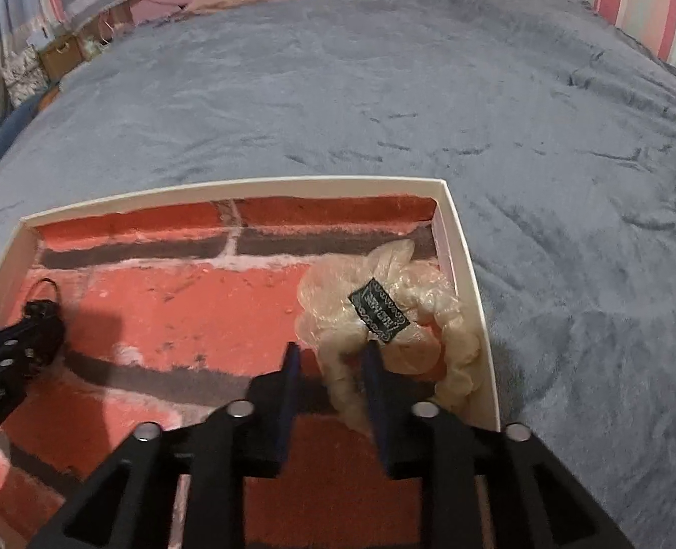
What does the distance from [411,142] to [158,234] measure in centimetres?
19.9

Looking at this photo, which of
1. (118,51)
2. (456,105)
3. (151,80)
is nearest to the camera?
(456,105)

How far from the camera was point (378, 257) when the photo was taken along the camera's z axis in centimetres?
14.5

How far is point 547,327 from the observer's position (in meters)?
0.141

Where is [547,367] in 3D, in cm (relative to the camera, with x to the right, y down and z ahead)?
(11.0, 4.8, 13.0)

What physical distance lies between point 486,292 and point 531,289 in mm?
31

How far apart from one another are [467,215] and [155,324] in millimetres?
198

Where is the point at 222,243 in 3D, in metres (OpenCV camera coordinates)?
(-0.068, -0.018, 0.174)

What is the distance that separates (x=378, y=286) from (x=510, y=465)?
0.291 ft

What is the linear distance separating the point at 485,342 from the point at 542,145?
0.772ft

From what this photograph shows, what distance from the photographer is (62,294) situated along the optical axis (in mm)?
157

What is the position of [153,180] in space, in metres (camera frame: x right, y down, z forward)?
(-0.149, -0.077, 0.213)

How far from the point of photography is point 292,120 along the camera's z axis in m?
0.246

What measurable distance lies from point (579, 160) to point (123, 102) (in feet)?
1.941

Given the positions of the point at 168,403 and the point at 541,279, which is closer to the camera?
the point at 168,403

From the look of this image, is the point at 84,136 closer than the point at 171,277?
No

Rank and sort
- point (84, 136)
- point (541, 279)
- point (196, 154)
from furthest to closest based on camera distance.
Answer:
point (84, 136) → point (196, 154) → point (541, 279)

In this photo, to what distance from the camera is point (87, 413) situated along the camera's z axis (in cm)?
11.8

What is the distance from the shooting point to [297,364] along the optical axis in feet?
0.347

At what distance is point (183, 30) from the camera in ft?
1.965

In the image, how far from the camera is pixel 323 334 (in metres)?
0.126

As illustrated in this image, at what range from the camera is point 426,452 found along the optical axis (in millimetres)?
64

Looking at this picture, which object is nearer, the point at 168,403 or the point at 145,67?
the point at 168,403
